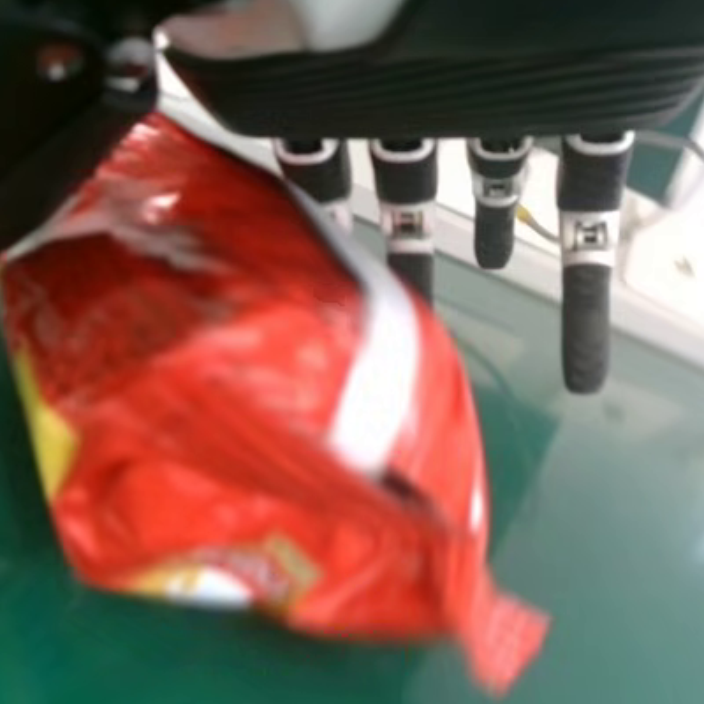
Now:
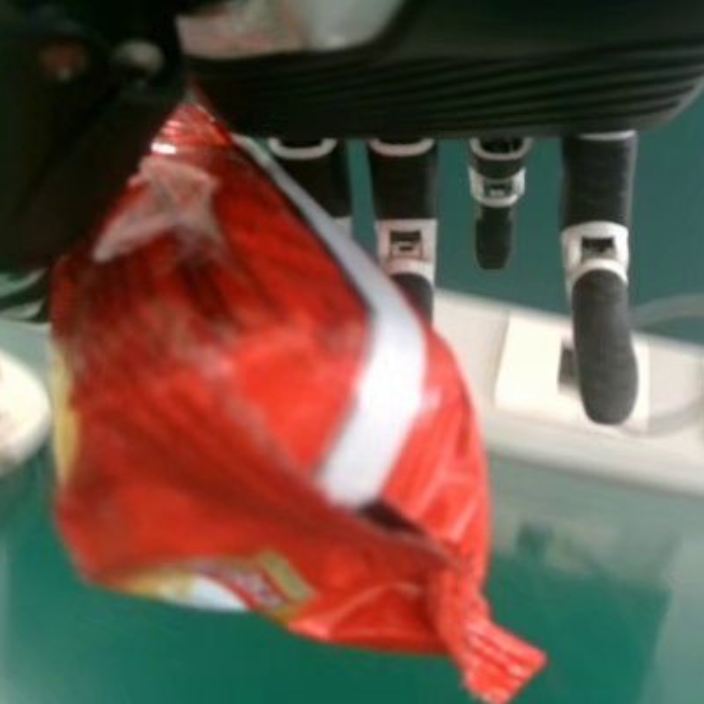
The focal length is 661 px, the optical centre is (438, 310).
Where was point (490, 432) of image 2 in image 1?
hidden
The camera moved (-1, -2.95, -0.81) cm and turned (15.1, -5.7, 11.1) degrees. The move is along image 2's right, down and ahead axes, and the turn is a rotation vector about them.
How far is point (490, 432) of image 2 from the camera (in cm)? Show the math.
Match in image 1: hidden, so can't triangulate
Depth ≈ 44.7 cm
